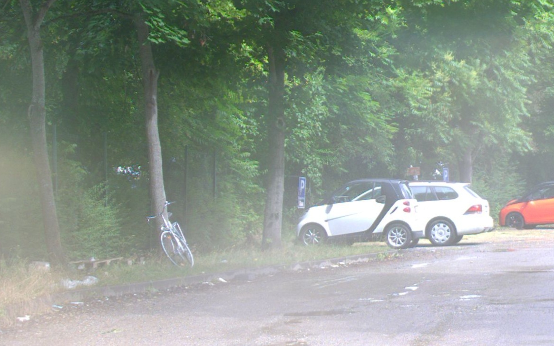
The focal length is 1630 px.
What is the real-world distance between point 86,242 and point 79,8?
3652 mm

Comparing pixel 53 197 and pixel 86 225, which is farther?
pixel 86 225

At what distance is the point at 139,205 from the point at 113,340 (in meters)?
11.3

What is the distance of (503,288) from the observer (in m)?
20.6

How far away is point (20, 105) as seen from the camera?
1112 inches

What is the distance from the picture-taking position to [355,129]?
141 feet

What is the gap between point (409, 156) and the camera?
46.0 meters

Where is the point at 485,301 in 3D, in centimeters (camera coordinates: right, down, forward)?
(236, 145, 1839)

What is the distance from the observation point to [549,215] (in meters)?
51.4

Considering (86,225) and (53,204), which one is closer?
(53,204)

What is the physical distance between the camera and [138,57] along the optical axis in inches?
1054

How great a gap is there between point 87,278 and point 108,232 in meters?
4.39

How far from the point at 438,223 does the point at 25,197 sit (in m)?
17.8

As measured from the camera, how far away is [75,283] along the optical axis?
19289 millimetres

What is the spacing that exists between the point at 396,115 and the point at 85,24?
16856 millimetres

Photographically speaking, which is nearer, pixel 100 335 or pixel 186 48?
pixel 100 335

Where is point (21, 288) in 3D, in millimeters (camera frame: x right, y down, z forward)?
(-2754, 1240, 17601)

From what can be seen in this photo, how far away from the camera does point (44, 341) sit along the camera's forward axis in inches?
589

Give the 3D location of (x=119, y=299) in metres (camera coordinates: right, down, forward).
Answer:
(-1.91, 1.52, 19.75)

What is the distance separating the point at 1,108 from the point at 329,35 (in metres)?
5.25

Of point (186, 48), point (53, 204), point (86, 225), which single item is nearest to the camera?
point (53, 204)

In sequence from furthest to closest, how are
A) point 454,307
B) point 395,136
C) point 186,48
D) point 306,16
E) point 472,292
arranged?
point 395,136
point 306,16
point 186,48
point 472,292
point 454,307

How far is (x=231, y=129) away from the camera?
3685 cm
